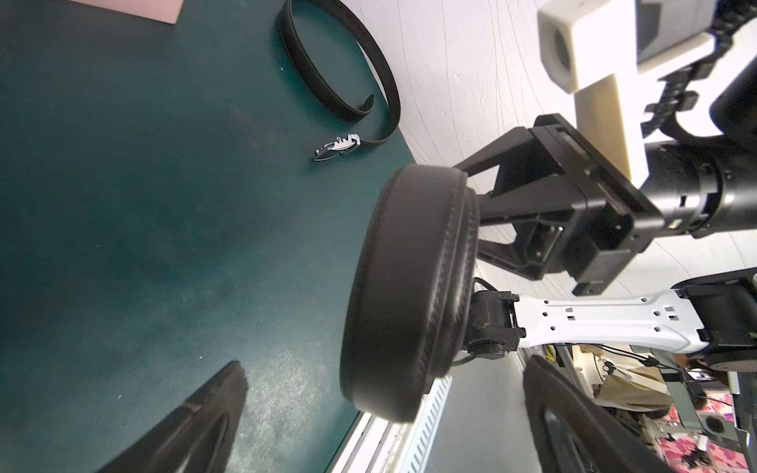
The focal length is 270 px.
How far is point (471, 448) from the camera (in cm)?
46.4
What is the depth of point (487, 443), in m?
0.506
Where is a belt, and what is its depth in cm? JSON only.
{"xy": [345, 112], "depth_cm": 45.6}
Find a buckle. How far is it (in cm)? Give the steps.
Position in the image: (345, 145)
Edge pixels: (315, 153), (360, 139)
Span in the image = √((360 − 315)² + (153 − 139)²) = 47 px
Physical span ≈ 7.5 cm
Depth = focal length × physical span ÷ span in the image = 270 × 7.5 ÷ 47 = 43.1 cm
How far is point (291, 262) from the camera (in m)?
0.313
